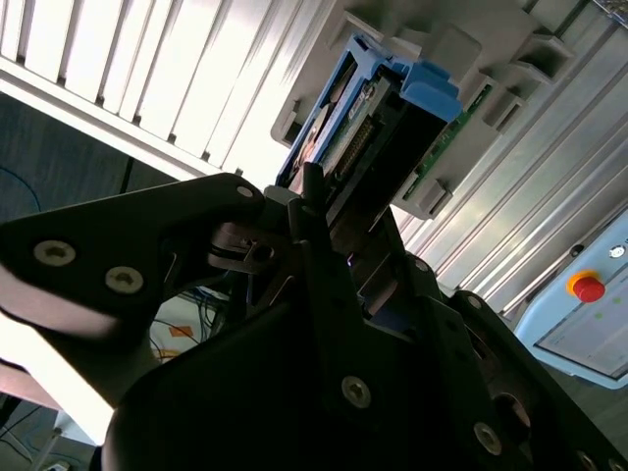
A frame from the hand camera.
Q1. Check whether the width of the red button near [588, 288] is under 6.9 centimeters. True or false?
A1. true

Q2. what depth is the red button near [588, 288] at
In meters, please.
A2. 0.430 meters

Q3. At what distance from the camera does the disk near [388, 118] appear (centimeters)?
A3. 12.6 centimeters

